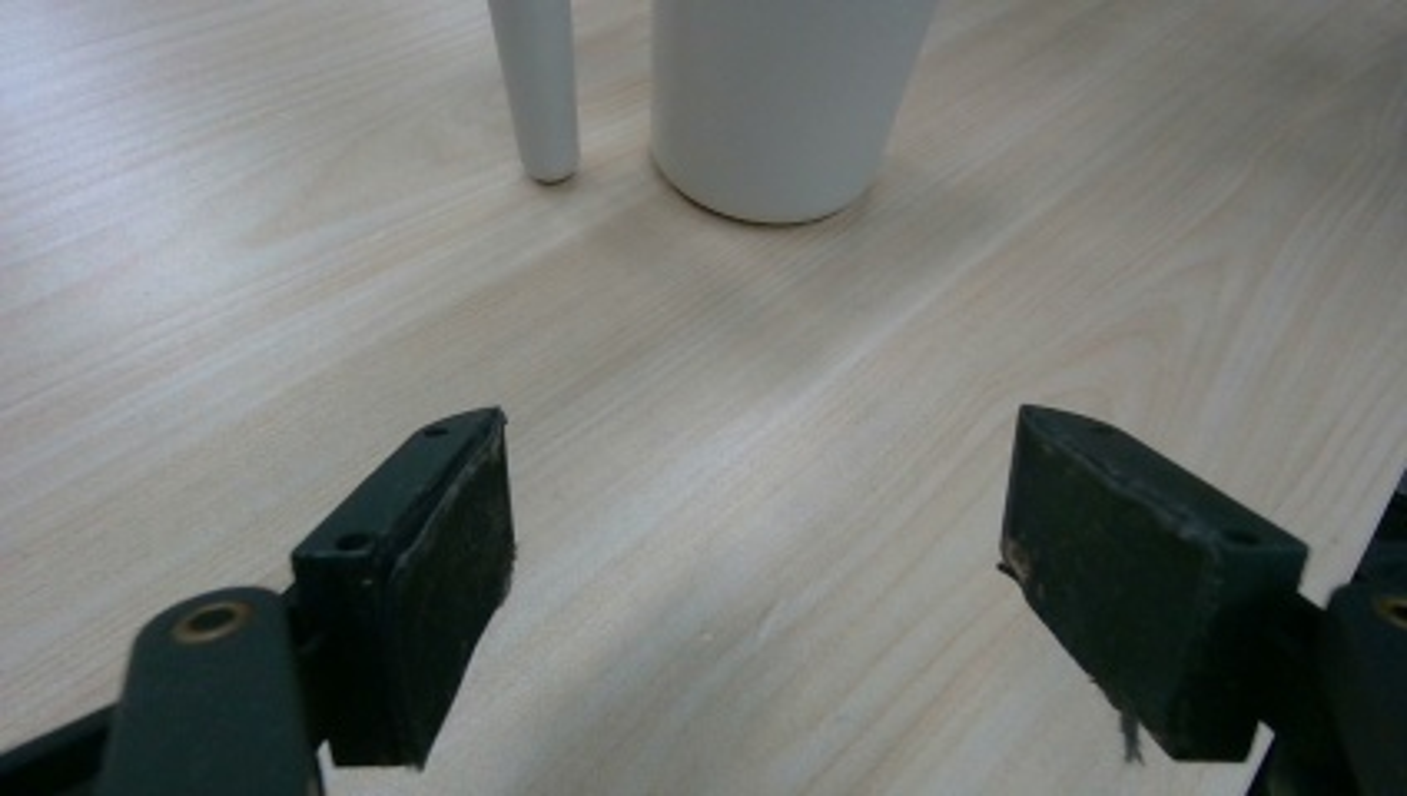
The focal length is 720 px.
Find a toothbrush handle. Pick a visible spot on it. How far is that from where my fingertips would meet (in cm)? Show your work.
Where the fingertips would meet: at (765, 446), depth ≈ 11.4 cm
Toothbrush handle: at (535, 58), depth ≈ 18.4 cm
Forward = object depth - fingertip depth = 18.4 - 11.4 = 7.0 cm
Right of the fingertips ≈ -5.3 cm
Down from the fingertips ≈ -9.5 cm
Straight-line distance = √(forward² + right² + down²) = √(7.0² + (-5.3)² + (-9.5)²) = 12.9 cm
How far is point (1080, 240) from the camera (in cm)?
21.9
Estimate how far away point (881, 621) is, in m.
0.143
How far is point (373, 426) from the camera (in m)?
0.160
